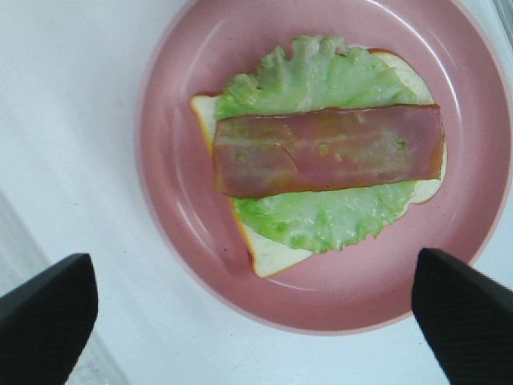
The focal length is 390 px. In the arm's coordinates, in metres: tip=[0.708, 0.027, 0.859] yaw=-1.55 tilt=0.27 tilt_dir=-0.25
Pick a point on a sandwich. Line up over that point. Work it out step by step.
Sandwich: at (326, 188)
Going straight down, the gripper lands at: (238, 213)
Gap right in the picture ≈ 0.048 m
Gap up in the picture ≈ 0.015 m
Picture right, in the arm's axes = (cos(yaw), sin(yaw)) = (cos(-1.55), sin(-1.55)) = (0.021, -1.000)
Picture up, in the arm's axes = (-sin(yaw), cos(yaw)) = (1.000, 0.021)
Move = gap right × picture right + gap up × picture up = 0.048 × (0.021, -1.000) + 0.015 × (1.000, 0.021) = (0.016, -0.048) m
Goal = tip + move = (0.708, 0.027) + (0.016, -0.048) = (0.724, -0.021) m
Distance to move = √(0.016² + (-0.048)²) = 0.051 m
Lined up to begin with (within 0.02 m)? 0.051 ≥ 0.02, so no
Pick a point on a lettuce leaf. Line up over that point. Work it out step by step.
Lettuce leaf: at (326, 74)
Going straight down, the gripper lands at: (238, 213)
Gap right in the picture ≈ 0.048 m
Gap up in the picture ≈ 0.077 m
Picture right, in the arm's axes = (cos(yaw), sin(yaw)) = (cos(-1.55), sin(-1.55)) = (0.021, -1.000)
Picture up, in the arm's axes = (-sin(yaw), cos(yaw)) = (1.000, 0.021)
Move = gap right × picture right + gap up × picture up = 0.048 × (0.021, -1.000) + 0.077 × (1.000, 0.021) = (0.078, -0.046) m
Goal = tip + move = (0.708, 0.027) + (0.078, -0.046) = (0.786, -0.019) m
Distance to move = √(0.078² + (-0.046)²) = 0.091 m
Lined up to begin with (within 0.02 m)? 0.091 ≥ 0.02, so no
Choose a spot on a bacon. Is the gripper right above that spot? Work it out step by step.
Bacon: at (329, 148)
Going straight down, the gripper lands at: (238, 213)
Gap right in the picture ≈ 0.048 m
Gap up in the picture ≈ 0.037 m
Picture right, in the arm's axes = (cos(yaw), sin(yaw)) = (cos(-1.55), sin(-1.55)) = (0.021, -1.000)
Picture up, in the arm's axes = (-sin(yaw), cos(yaw)) = (1.000, 0.021)
Move = gap right × picture right + gap up × picture up = 0.048 × (0.021, -1.000) + 0.037 × (1.000, 0.021) = (0.038, -0.047) m
Goal = tip + move = (0.708, 0.027) + (0.038, -0.047) = (0.746, -0.020) m
Distance to move = √(0.038² + (-0.047)²) = 0.060 m
Lined up (within 0.02 m)? 0.060 ≥ 0.02, so no
